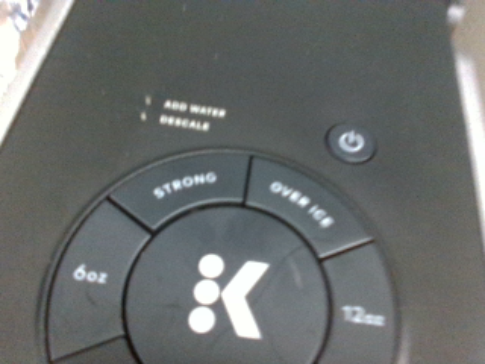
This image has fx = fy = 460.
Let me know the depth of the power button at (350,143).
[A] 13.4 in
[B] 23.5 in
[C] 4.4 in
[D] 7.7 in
[C]
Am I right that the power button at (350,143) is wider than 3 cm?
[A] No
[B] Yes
[A]
